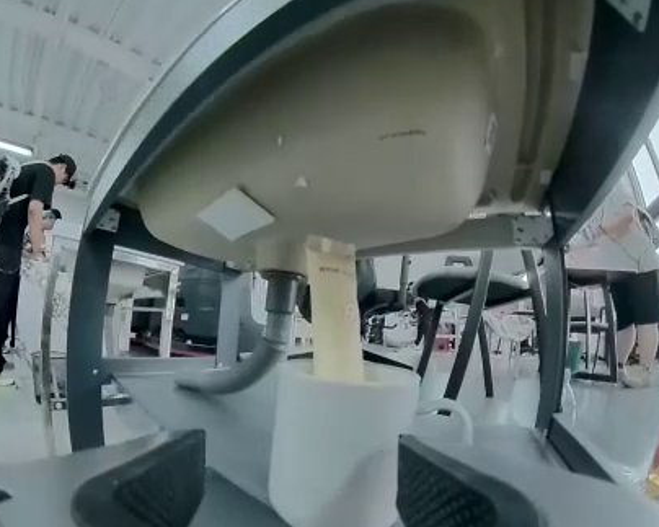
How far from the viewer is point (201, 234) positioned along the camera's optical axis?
0.314m

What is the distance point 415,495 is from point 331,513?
60mm

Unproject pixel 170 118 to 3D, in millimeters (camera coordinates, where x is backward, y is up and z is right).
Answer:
(-142, 104, -103)

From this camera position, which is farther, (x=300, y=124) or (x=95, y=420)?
(x=95, y=420)

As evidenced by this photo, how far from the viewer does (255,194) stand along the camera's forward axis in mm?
227

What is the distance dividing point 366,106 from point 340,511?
23.2 centimetres

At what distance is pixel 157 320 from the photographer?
1393mm

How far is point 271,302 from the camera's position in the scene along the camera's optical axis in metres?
0.298

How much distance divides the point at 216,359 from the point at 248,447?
0.412 metres

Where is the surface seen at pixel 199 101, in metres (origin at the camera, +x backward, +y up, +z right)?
(-0.134, 0.104, -0.076)

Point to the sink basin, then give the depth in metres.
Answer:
(338, 150), 0.181 metres

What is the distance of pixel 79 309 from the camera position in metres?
0.300

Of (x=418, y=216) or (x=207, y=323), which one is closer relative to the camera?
(x=418, y=216)

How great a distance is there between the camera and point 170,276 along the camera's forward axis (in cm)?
87.0

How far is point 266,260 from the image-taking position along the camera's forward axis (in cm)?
29.3

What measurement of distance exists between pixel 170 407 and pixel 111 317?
89.8cm

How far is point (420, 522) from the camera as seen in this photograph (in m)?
0.052

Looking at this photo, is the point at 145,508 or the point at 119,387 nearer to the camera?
the point at 145,508

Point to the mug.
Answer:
(338, 451)
